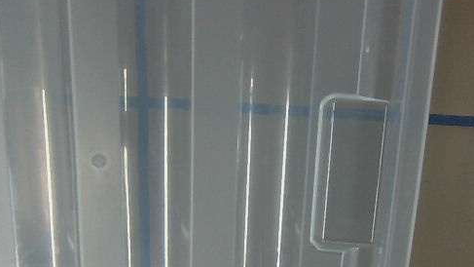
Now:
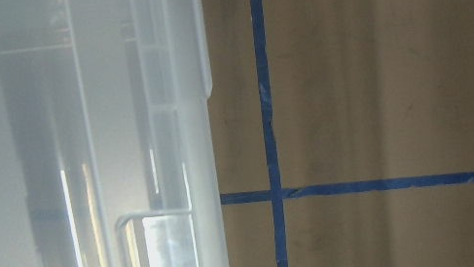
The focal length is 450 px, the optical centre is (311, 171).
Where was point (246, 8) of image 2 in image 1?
out of view
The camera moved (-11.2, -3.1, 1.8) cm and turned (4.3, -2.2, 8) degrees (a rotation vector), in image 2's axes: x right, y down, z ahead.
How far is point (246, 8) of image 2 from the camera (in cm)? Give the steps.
In image 1: out of view, so can't triangulate
Depth by eye ~ 37.6 cm
